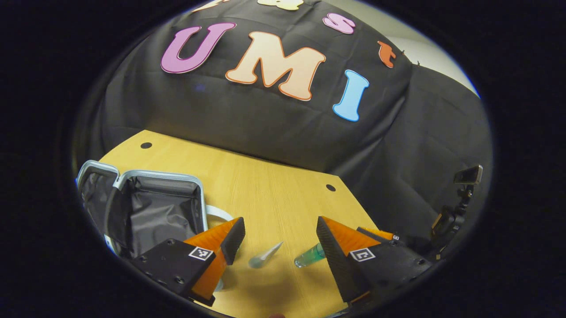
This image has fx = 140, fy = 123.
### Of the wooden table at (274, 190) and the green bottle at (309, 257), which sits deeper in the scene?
wooden table

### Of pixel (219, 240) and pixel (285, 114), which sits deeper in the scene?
pixel (285, 114)

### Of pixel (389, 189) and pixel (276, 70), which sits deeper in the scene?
pixel (389, 189)

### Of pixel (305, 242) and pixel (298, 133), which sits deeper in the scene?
pixel (298, 133)

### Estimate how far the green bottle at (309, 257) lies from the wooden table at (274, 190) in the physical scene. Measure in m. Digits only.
0.303

